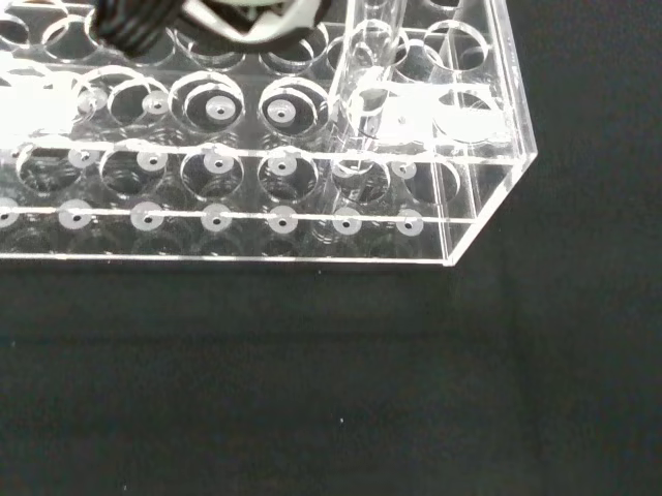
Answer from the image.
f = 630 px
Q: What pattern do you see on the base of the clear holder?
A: It has rows of pale round spots with small dark centres.
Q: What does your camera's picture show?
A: It shows a transparent rack holding a clear tube on a dark surface, seen from above.
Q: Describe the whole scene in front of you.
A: A clear plastic rack with rows of round holes sits on a dark surface, with a transparent tube standing in it towards the right. Bright light reflects off the rack, and part of a black and white gripper shows at the top edge. The lower part of the view is mostly empty dark surface.
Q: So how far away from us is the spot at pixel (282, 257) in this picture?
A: 23.1 centimeters
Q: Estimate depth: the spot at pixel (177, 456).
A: 19.8 centimeters
